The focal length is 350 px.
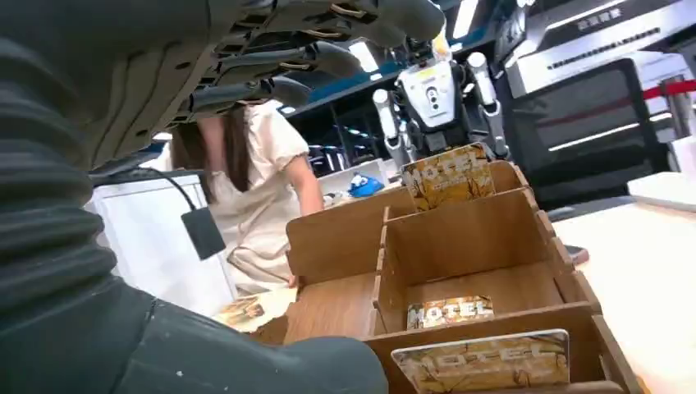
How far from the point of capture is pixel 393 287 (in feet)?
0.748

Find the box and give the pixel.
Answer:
(492, 233)

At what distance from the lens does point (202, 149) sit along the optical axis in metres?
0.878

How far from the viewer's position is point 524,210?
230 mm

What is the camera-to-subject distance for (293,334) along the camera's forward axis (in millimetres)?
265

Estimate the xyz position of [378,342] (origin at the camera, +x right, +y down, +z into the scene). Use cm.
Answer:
(1.1, 6.6, 16.8)

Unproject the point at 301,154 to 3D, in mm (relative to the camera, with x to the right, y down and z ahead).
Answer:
(-139, -123, 894)

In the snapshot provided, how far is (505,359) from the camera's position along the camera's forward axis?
11.7 cm

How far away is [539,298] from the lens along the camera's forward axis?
21.1 cm

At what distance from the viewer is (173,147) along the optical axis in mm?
835

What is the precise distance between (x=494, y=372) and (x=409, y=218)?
137mm

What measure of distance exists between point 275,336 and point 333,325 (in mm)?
43

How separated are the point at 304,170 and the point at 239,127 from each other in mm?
189

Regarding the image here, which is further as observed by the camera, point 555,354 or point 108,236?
point 108,236

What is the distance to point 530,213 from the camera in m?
0.229
